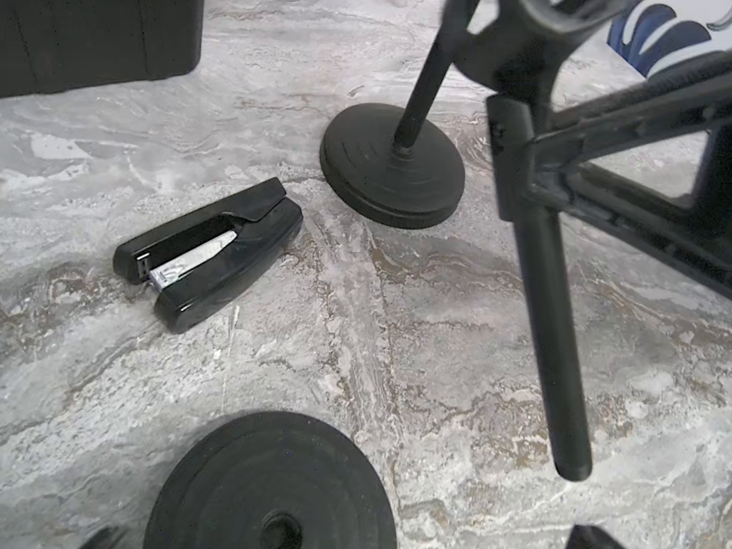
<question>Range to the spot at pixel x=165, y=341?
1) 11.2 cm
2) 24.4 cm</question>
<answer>2)</answer>
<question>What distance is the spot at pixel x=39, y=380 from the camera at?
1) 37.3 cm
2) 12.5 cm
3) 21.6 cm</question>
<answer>3)</answer>
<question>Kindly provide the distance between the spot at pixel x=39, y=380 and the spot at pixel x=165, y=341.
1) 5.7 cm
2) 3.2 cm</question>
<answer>1)</answer>
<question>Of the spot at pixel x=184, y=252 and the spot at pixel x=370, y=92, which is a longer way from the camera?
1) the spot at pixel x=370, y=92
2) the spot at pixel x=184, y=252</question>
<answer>1)</answer>
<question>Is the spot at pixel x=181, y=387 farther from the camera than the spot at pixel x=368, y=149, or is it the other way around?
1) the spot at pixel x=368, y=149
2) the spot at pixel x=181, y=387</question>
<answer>1)</answer>
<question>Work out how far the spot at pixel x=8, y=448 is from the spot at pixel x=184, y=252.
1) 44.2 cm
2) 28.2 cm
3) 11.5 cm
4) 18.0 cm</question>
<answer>3)</answer>
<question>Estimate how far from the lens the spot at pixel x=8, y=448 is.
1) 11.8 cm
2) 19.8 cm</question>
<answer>2)</answer>
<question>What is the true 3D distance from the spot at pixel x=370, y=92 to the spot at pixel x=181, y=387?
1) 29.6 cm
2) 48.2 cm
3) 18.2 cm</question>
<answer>1)</answer>
